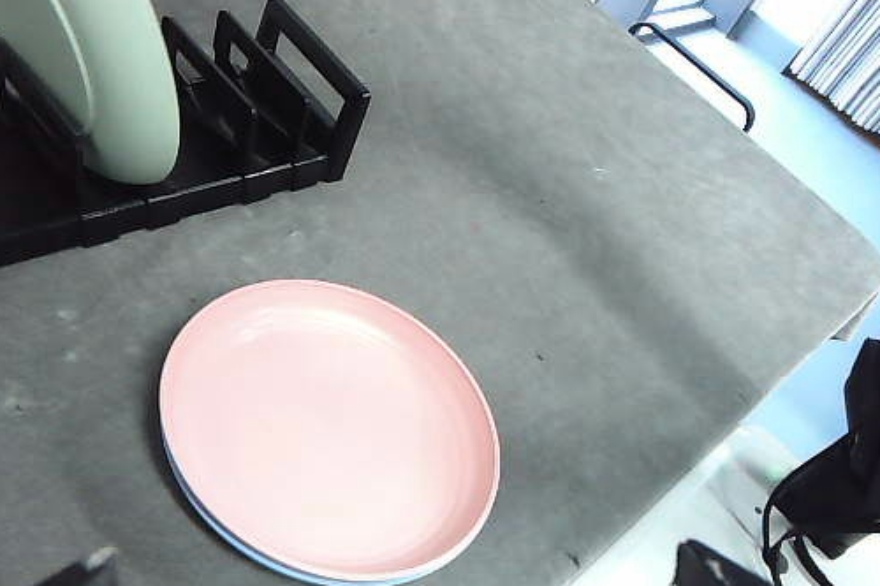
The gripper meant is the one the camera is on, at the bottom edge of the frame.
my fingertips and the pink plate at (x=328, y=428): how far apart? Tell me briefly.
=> About 360 millimeters from the pink plate at (x=328, y=428).
